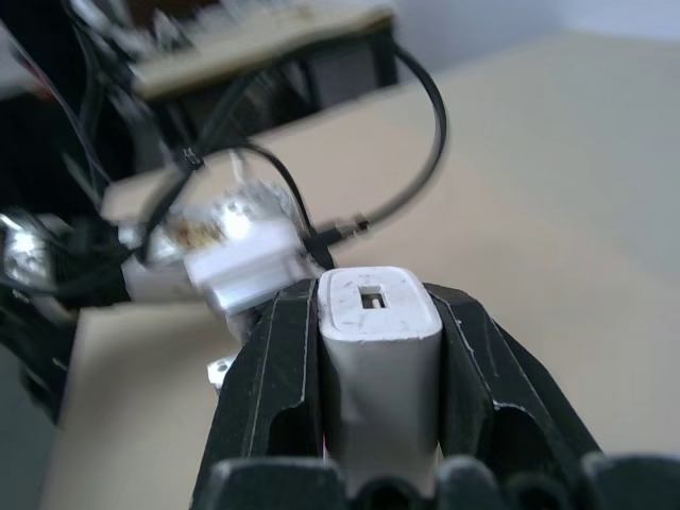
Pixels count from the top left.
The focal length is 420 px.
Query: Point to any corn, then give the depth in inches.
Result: no corn in view
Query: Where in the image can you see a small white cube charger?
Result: (379, 366)
